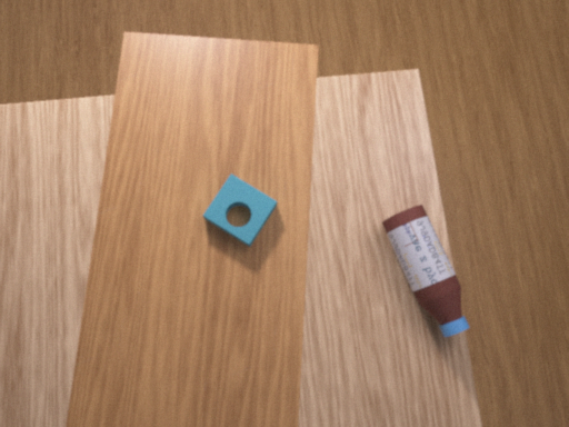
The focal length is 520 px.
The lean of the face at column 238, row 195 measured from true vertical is 90 deg.
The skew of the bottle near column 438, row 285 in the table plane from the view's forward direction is 27 deg.
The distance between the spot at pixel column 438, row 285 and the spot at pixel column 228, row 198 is 26.0 centimeters.
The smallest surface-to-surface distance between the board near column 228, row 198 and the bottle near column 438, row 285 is 12.7 centimeters.
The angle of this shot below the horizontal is 77 deg.
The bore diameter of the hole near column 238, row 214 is 3.1 centimeters.
